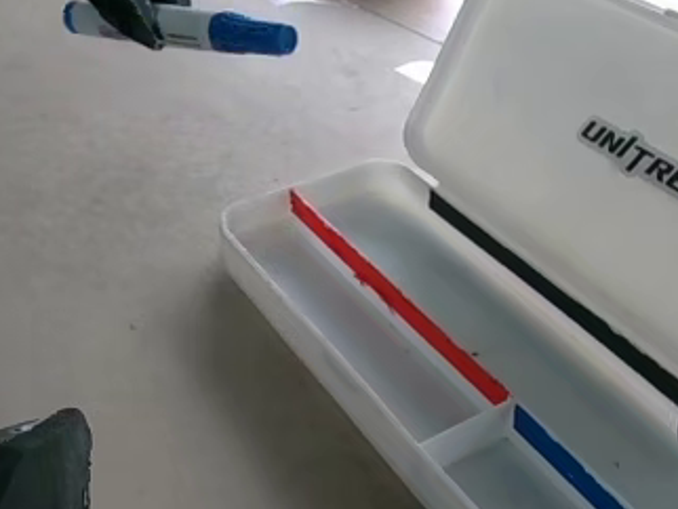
What is the distance between the camera and the point at (588, 442)? Reply in plain English. Answer: 248 mm or so.
What is the distance between the camera and the point at (546, 385)? Reply in plain English. Answer: 266 mm or so.
What is the distance between the camera and the point at (222, 392)? Reply in plain English. Answer: 269 mm or so.
What is the distance between the camera and the point at (666, 148)? Reply in plain English. Answer: 267 mm or so.
